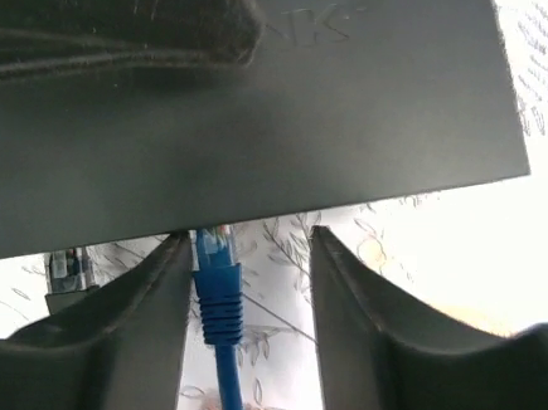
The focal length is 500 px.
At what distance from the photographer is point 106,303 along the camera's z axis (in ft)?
0.290

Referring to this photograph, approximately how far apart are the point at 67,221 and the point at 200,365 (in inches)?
2.91

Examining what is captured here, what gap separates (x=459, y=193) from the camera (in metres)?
0.174

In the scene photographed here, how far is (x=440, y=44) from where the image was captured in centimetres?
13.4

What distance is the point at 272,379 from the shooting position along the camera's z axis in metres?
0.186

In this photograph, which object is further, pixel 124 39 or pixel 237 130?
pixel 237 130

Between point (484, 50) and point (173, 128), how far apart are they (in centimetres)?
9.0

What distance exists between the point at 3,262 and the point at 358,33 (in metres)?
0.148

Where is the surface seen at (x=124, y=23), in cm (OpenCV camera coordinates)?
(-2.8, -3.4, 9.0)

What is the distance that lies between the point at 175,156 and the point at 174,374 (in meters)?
0.062

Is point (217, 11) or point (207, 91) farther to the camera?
point (207, 91)

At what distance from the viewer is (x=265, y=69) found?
0.140 m

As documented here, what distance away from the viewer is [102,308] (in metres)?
0.085

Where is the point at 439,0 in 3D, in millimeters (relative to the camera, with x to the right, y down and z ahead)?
(45, -56, 134)

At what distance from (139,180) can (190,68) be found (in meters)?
0.037

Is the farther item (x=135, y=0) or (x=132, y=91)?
(x=132, y=91)

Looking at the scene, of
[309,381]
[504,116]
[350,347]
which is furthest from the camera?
[309,381]

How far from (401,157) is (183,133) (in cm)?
6.2

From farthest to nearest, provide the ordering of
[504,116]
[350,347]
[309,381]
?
[309,381] > [504,116] > [350,347]

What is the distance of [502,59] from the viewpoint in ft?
0.440

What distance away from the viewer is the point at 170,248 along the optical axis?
122 mm

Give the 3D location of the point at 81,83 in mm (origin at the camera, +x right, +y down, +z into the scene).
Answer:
(-58, -36, 143)

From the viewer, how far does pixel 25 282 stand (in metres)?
0.181
